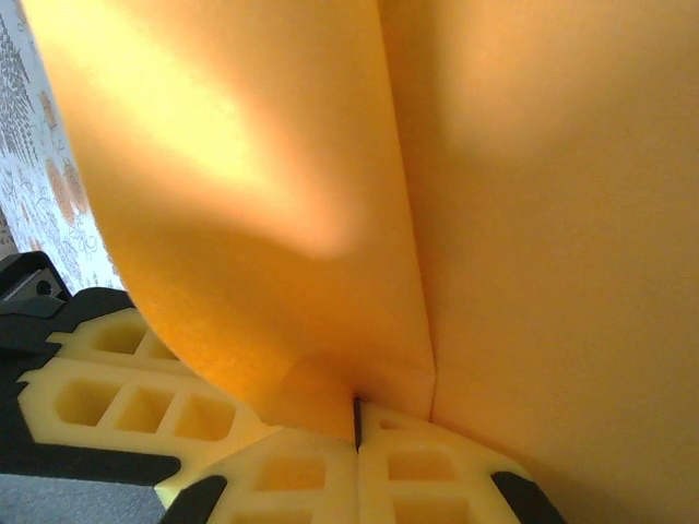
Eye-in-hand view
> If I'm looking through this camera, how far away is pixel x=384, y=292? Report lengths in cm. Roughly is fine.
7
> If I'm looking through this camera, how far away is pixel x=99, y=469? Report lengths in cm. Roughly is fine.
7
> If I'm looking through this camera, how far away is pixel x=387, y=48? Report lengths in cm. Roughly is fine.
6
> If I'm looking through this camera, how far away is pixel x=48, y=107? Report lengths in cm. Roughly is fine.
21
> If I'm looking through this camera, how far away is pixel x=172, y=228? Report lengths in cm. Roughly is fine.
6
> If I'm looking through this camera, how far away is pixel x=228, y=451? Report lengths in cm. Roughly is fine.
8
